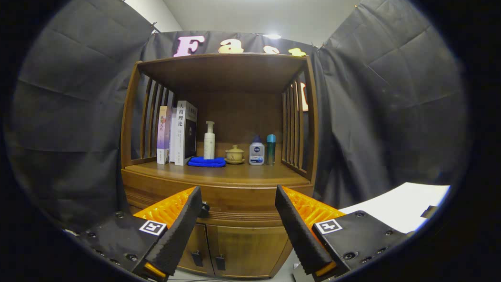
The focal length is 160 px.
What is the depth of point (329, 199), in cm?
94.7
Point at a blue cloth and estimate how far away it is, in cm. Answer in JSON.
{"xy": [197, 161], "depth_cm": 54.6}
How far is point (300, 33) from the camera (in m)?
2.281
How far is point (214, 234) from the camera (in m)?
0.333
